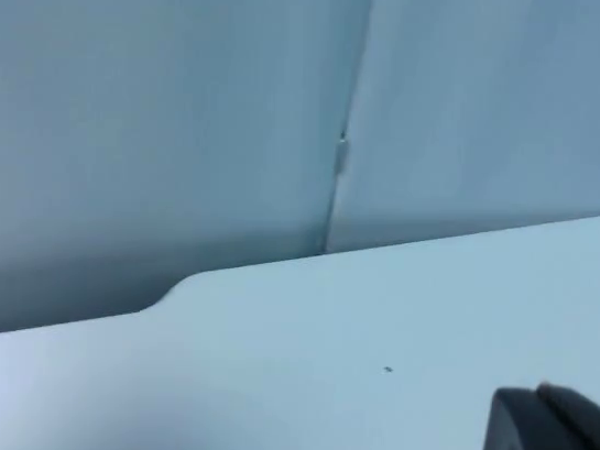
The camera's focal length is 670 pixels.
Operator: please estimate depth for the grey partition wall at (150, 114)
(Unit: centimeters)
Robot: Close to 48.9 cm.
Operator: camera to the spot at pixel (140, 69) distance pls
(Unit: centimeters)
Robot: Depth: 45.6 cm.
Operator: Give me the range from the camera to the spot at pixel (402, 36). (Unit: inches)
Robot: The spot at pixel (402, 36) sits about 18.6 in away.
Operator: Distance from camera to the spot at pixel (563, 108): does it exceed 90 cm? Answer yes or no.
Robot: No.
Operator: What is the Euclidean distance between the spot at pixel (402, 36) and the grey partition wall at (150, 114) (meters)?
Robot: I get 0.186 m.
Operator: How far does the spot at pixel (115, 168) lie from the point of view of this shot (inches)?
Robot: I'd say 20.8 in.
